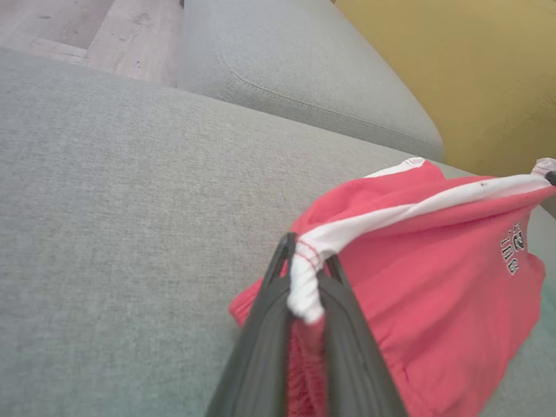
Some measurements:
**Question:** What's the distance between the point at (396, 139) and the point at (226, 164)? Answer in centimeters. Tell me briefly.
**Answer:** Just about 44.9 cm.

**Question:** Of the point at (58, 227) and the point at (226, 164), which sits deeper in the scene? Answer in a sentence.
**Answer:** I think the point at (226, 164).

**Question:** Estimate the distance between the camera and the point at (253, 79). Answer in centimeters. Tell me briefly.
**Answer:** 45.1 cm from the camera.

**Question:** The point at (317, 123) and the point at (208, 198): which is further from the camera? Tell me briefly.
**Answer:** The point at (317, 123), by depth.

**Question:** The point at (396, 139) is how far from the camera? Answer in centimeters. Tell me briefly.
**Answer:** Roughly 56.0 cm from the viewpoint.

